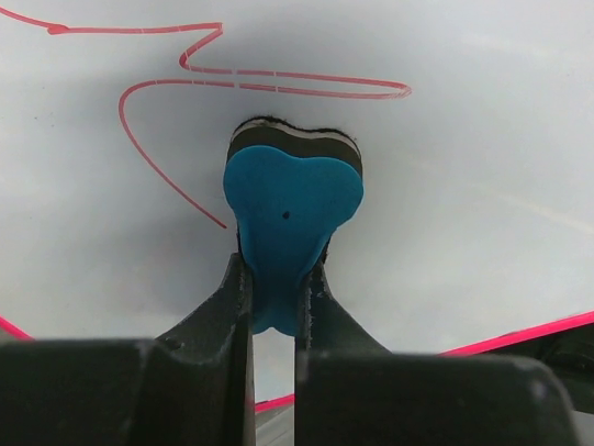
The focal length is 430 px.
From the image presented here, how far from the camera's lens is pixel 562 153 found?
125 millimetres

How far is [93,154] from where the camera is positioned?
0.430 feet

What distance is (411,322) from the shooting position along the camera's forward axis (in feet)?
0.563

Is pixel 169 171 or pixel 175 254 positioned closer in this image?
pixel 169 171

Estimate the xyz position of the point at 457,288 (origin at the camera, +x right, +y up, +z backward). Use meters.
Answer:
(0.060, -0.024, -0.160)

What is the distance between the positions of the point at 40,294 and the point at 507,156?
176 mm

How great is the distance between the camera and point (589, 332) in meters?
0.319

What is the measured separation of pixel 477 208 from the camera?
0.138m

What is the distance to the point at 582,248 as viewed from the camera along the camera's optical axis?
0.148m

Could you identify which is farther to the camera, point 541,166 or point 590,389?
point 590,389

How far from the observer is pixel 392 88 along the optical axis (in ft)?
0.374

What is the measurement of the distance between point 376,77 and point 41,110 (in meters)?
0.095

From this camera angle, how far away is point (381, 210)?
139mm

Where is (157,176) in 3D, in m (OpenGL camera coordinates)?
(-0.044, 0.015, -0.135)

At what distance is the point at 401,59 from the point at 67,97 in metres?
0.092

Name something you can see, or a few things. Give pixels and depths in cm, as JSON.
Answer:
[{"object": "blue eraser", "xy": [288, 202], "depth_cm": 11.0}, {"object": "board", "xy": [524, 114], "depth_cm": 11.8}, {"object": "whiteboard", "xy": [480, 114], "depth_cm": 11.8}]

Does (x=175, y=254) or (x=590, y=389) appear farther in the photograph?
(x=590, y=389)

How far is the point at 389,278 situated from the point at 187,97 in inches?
3.68
